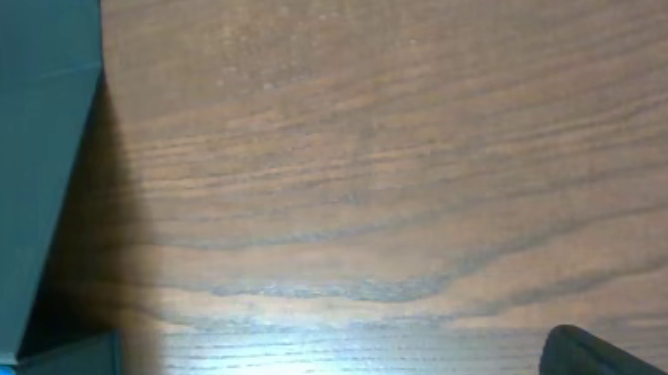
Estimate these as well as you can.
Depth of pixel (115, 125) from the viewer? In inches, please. 13.3
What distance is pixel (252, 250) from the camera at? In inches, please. 12.4
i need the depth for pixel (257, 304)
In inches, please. 12.3
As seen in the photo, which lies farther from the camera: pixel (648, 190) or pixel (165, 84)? pixel (165, 84)
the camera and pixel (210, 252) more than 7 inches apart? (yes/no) yes
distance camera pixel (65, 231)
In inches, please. 13.7
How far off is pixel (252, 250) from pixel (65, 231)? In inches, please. 5.3
